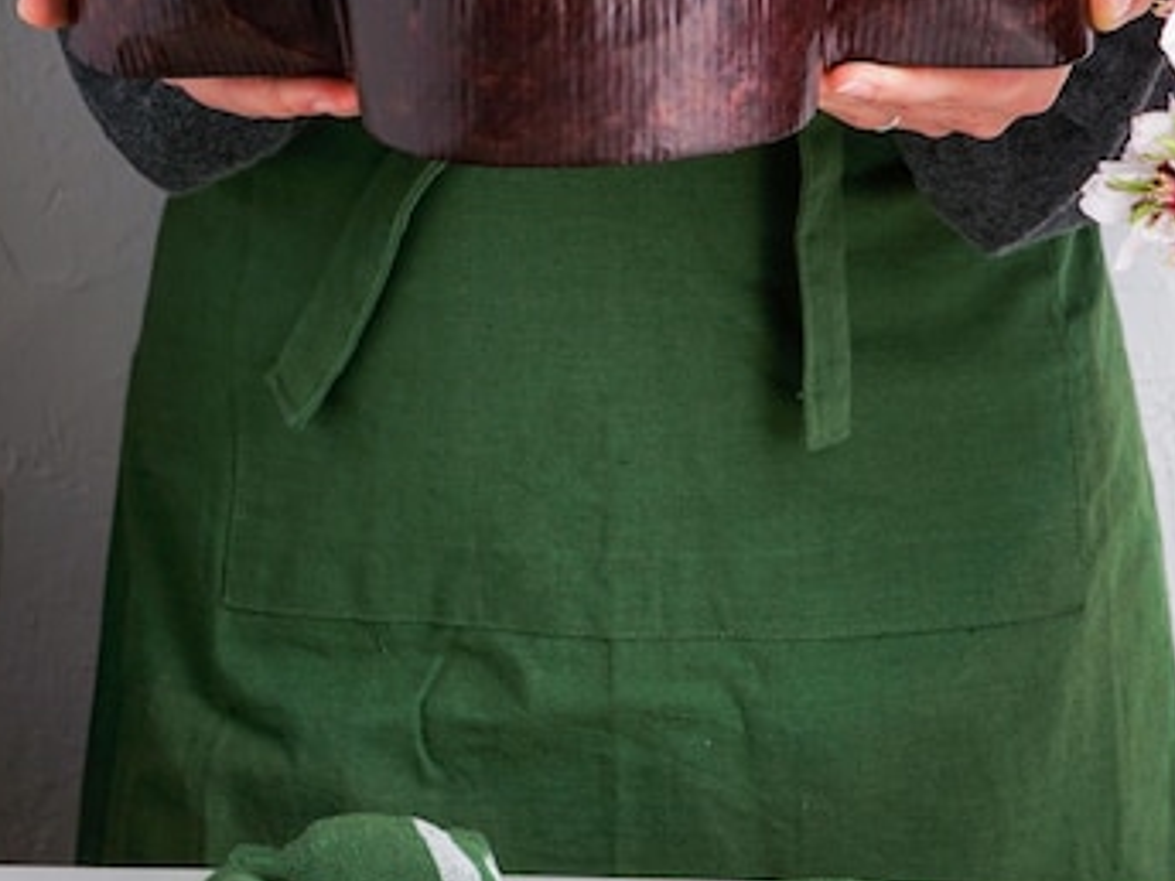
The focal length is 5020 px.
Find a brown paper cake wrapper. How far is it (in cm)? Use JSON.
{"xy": [578, 22], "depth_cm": 140.0}
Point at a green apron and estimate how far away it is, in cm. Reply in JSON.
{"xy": [637, 530], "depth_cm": 177.5}
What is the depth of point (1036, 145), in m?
1.671
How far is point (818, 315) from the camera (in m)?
1.750
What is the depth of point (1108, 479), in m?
1.812
